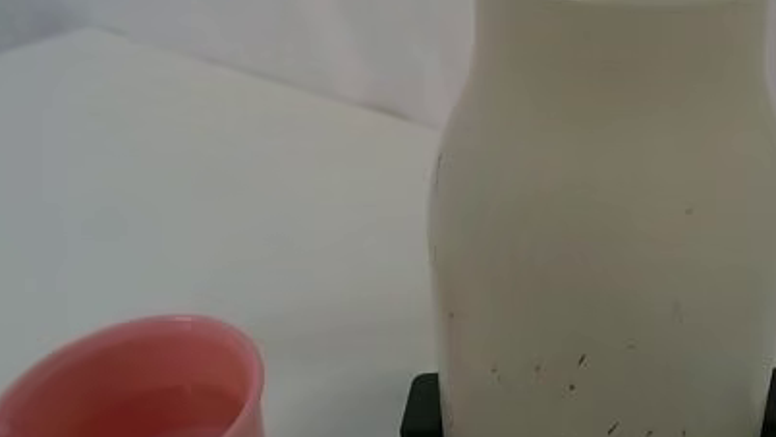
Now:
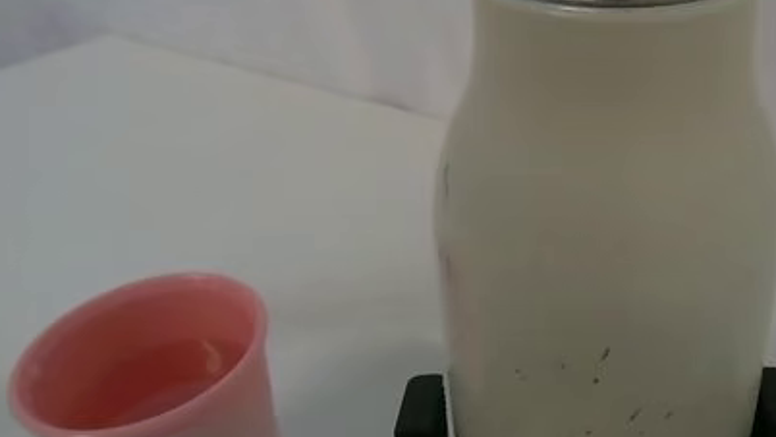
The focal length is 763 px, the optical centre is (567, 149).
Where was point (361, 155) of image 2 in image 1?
[355, 165]
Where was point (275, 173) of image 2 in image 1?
[264, 182]
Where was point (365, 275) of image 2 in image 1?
[361, 298]
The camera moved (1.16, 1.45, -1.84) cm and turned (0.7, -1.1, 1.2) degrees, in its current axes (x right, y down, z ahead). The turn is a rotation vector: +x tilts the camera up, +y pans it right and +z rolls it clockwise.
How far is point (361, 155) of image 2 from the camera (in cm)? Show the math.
Same point in image 1: (355, 165)
Lens distortion: small
Corrected for the turn = (355, 165) rotated by (-0.7, 1.1, -1.2) degrees = (371, 178)
Disparity in y = 178 - 155 = 23 px
Pixels from centre = 178 - 149 = 29 px
Depth = (focal length * move down - pixels from centre * move ahead) / disparity = (763 * 1.45 - 29 * (-1.84)) / 23 = (1106.35 - (-53.36)) / 23 = 1159.71 / 23 = 50.4 cm
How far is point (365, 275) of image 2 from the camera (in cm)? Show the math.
Same point in image 1: (361, 298)
Lens distortion: small
Corrected for the turn = (361, 298) rotated by (-0.7, 1.1, -1.2) degrees = (379, 311)
Disparity in y = 311 - 275 = 36 px
Pixels from centre = 311 - 149 = 162 px
Depth = (focal length * move down - pixels from centre * move ahead) / disparity = (763 * 1.45 - 162 * (-1.84)) / 36 = (1106.35 - (-298.08)) / 36 = 1404.43 / 36 = 39.0 cm
